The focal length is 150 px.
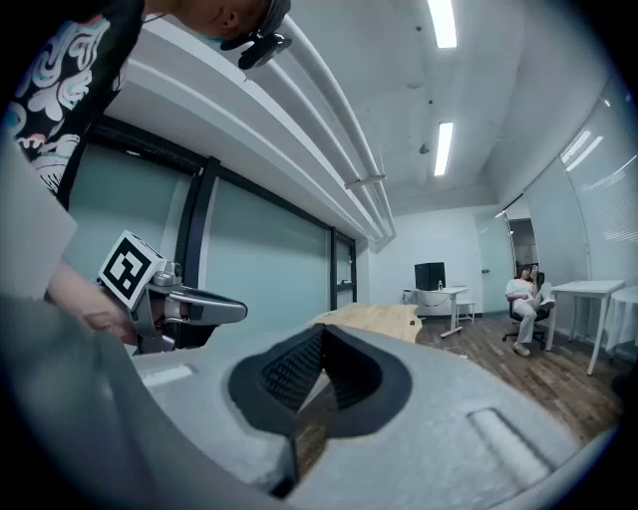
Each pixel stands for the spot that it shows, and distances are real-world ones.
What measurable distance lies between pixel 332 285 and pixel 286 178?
4.946ft

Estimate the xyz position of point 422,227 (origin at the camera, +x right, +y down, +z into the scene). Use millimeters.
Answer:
(2435, -586, 3298)

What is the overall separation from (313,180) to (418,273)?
2.550m

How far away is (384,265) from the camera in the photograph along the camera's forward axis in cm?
365.2

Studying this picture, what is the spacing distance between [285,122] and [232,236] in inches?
35.31

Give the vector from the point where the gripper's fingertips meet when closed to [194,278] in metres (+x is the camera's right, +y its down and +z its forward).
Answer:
(-0.684, 0.093, 0.554)

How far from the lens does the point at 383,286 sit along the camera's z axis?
356.1 centimetres

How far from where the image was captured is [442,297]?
9.159 feet

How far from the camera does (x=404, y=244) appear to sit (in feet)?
11.411

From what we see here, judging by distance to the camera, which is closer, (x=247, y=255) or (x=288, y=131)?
(x=288, y=131)

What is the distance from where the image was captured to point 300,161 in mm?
1168

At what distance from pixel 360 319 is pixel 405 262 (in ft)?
9.375

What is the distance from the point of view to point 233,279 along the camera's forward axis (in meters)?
0.983

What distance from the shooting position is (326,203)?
1.512 m

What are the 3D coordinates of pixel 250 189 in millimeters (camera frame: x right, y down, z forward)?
(-577, -491, 1082)

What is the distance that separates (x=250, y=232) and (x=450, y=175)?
4.670m

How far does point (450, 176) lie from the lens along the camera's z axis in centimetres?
298.5

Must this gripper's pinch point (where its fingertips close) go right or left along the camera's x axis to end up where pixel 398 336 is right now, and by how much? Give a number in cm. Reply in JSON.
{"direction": "right", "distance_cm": 41.8}

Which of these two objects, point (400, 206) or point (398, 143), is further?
point (400, 206)

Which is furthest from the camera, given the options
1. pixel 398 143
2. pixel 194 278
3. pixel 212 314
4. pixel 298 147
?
pixel 398 143

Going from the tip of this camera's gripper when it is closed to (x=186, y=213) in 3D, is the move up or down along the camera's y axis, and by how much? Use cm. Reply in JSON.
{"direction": "up", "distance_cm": 26.6}

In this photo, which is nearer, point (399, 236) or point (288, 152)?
point (288, 152)

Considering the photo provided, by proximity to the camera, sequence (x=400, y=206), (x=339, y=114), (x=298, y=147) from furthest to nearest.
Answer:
(x=400, y=206), (x=298, y=147), (x=339, y=114)

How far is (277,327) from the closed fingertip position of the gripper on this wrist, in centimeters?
140.8

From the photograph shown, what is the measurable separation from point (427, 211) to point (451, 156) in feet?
4.648

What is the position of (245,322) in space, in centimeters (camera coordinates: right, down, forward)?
(-59.4, 54.5, 101.8)

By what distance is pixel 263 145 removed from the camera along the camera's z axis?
2.705ft
